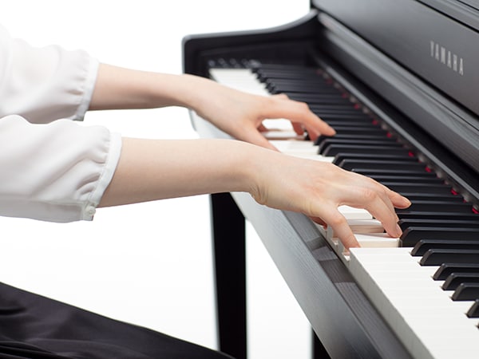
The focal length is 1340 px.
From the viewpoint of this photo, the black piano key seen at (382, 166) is 122.8 centimeters away.
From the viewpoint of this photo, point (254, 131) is 130.5 centimeters away.
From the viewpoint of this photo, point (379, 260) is 103.5 centimeters away.
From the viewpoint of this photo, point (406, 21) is 131.4 centimeters away.
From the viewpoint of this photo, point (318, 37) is 158.0 centimeters away.
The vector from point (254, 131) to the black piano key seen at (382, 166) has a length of 14.5 centimeters.
